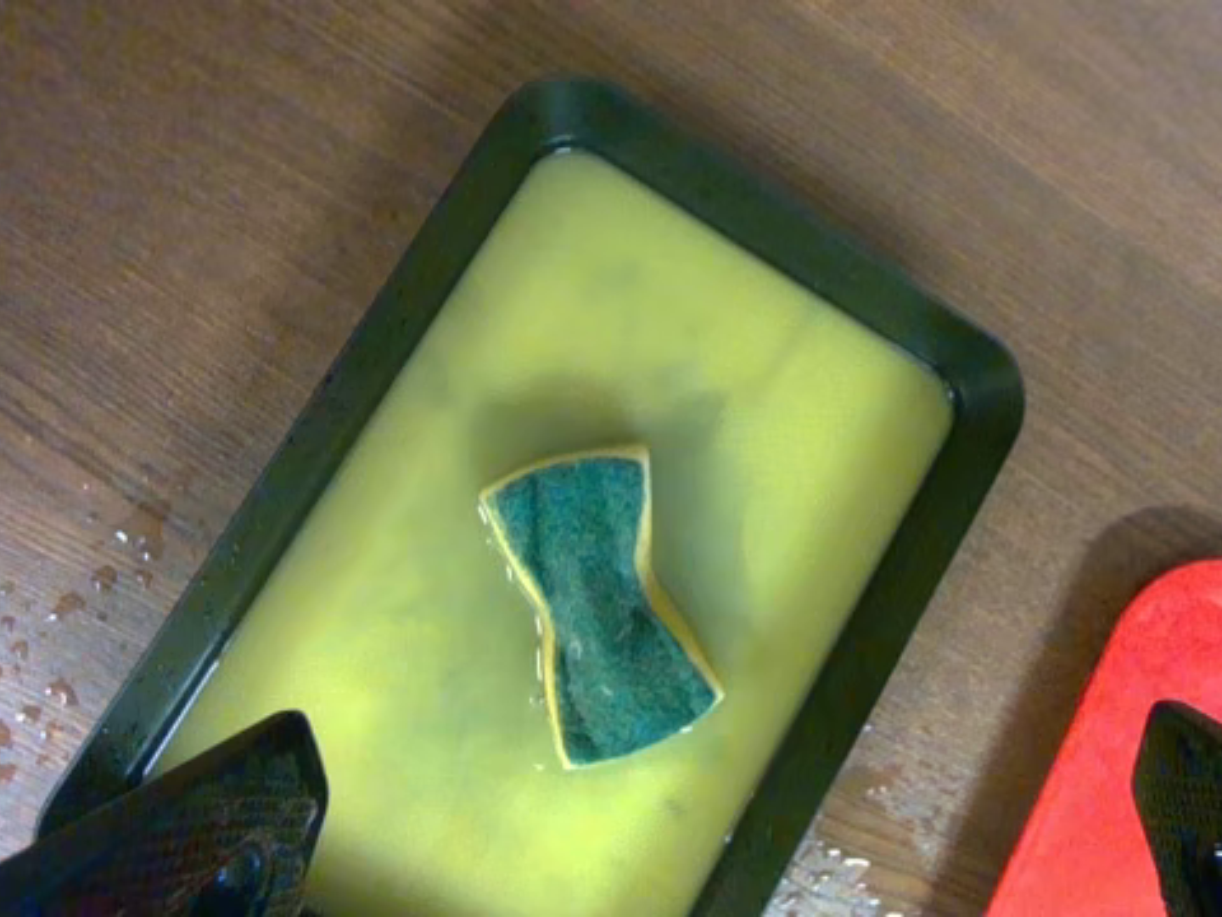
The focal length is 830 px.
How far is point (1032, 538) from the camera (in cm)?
31.1
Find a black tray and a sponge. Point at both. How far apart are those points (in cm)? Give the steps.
Black tray: pixel (566, 113), depth ≈ 26.2 cm
Sponge: pixel (627, 678), depth ≈ 24.8 cm
Offset in the image plane ≈ 17.7 cm
Depth offset = 26.2 - 24.8 = 1.4 cm
Distance = √(offset in the image plane² + depth offset²) = √(17.7² + 1.4²) = 17.8 cm
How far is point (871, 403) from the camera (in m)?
0.295
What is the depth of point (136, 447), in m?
0.254
